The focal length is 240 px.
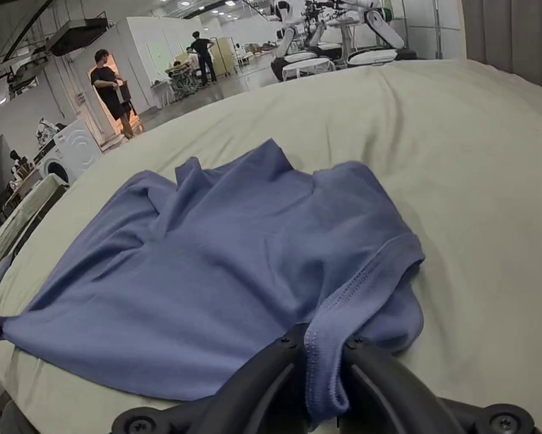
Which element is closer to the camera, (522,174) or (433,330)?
(433,330)

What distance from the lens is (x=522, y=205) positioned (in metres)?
0.145

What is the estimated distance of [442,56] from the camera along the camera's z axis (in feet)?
7.126

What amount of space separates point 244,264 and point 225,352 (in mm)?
59

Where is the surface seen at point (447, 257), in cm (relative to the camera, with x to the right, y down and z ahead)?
(12.9, 3.0, 14.7)

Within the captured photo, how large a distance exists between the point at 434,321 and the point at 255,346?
11.1 centimetres

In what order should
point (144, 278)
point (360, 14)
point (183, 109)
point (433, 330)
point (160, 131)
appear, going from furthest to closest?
point (183, 109) → point (360, 14) → point (160, 131) → point (144, 278) → point (433, 330)

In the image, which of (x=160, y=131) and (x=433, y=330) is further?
(x=160, y=131)

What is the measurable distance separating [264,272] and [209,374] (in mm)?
72

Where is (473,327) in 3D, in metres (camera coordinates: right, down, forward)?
(0.121, 0.069, 0.104)

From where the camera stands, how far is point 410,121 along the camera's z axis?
1.055ft

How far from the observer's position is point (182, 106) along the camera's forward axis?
5.247 metres

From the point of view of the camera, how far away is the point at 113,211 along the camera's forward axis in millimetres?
400

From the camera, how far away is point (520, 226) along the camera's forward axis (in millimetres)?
134

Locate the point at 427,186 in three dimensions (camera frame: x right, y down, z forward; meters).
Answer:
(0.154, -0.032, 0.208)

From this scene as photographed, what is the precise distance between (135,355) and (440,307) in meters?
0.207

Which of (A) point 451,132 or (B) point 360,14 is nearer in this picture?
(A) point 451,132

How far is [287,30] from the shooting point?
2.994 metres

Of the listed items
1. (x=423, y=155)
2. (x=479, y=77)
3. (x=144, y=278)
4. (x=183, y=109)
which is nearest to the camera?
(x=144, y=278)

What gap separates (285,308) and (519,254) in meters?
0.183

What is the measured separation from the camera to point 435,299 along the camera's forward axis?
13.0cm

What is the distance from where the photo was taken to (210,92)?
5.187m

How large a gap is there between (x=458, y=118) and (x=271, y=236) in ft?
1.202
